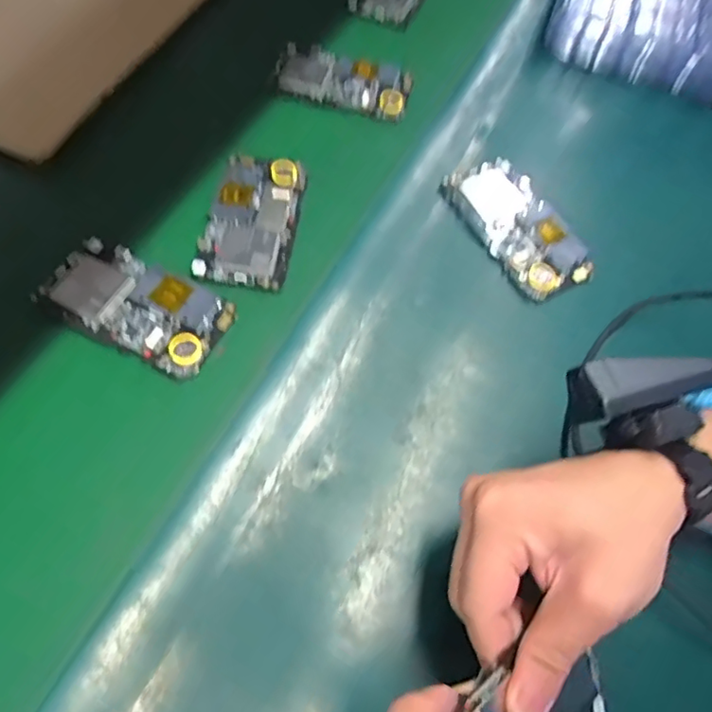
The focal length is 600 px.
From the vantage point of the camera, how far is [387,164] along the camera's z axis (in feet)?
1.669

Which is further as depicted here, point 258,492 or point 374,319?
point 374,319

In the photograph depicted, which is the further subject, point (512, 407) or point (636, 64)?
point (636, 64)

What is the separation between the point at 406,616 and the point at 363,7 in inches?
22.00

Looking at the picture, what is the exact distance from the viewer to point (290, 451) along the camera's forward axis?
35.9 cm

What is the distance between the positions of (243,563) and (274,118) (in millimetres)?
391

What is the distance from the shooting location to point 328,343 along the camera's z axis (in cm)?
39.6

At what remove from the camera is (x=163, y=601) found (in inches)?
12.14

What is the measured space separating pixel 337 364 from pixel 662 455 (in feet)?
0.642

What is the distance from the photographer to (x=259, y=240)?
440mm

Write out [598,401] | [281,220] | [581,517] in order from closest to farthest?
[581,517]
[598,401]
[281,220]

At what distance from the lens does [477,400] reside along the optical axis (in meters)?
0.393

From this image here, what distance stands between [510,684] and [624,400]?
0.138 m

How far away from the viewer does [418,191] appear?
0.490 meters

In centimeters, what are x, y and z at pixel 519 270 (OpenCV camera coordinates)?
(12.2, -6.4, 44.5)

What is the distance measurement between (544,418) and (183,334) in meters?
0.244

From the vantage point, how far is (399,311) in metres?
0.422

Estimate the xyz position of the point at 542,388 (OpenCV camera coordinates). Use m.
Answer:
(0.127, 0.022, 0.404)

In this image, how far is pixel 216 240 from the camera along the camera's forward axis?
0.438 metres

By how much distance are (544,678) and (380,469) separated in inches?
5.72

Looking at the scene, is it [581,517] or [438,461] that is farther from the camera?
[438,461]

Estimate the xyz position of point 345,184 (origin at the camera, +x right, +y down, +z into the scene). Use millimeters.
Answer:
(-9, -149, 517)

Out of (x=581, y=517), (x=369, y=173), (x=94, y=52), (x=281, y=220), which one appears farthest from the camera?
(x=94, y=52)
